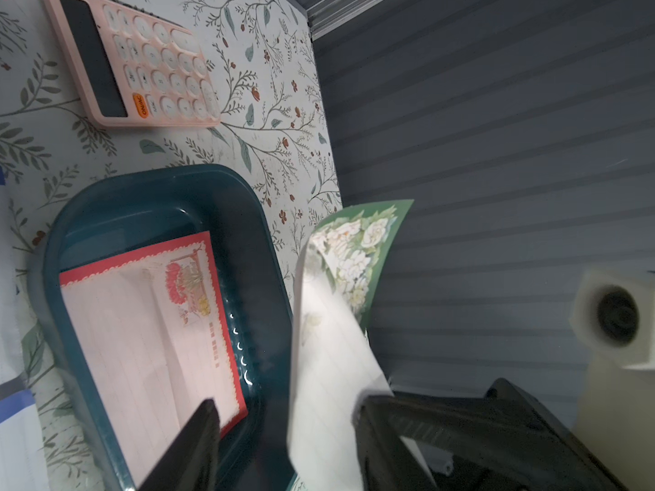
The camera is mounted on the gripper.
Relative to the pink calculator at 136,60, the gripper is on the right.
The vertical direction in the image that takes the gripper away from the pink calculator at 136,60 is down.
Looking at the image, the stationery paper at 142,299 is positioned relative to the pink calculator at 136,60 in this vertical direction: down.
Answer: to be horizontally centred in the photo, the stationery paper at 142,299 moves right.
